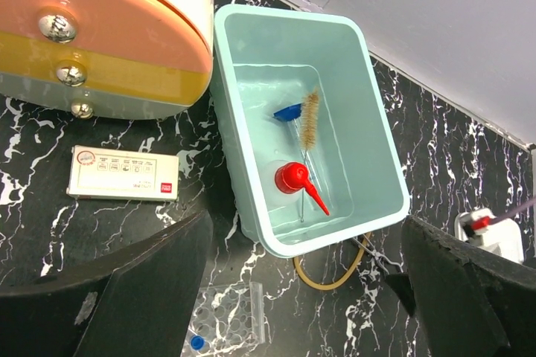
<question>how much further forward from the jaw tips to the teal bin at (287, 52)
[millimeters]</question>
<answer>Still 368 mm.</answer>
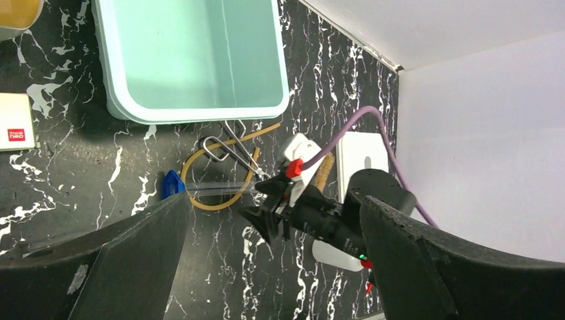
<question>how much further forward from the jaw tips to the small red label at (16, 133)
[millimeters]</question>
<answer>Still 123 mm.</answer>
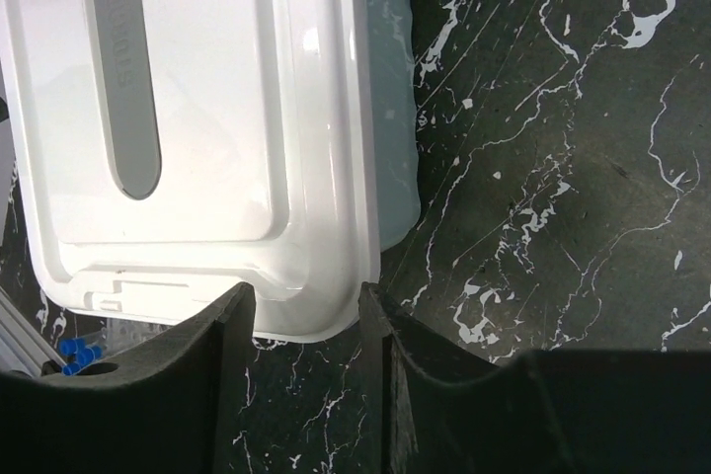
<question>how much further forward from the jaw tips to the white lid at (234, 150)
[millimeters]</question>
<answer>Still 46 mm.</answer>
